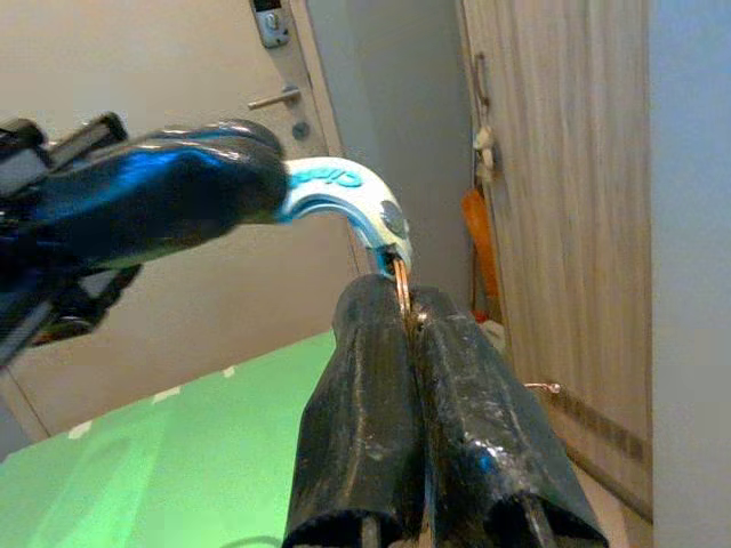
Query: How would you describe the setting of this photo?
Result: The scene is an indoor room with a green work surface in front of a closed pale door.
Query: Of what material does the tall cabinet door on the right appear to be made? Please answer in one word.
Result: Wood
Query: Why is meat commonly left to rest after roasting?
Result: Resting allows the juices to redistribute, so that less is lost when the meat is carved.
Query: How far is the spot at 344,193 from where the picture was taken? Reply in plain English.
Result: Close to 105 millimetres.
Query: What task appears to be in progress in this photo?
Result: Two black grippers appear to be handling or passing a curved white-and-blue object between them.
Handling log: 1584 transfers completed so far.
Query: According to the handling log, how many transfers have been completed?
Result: 1584 transfers
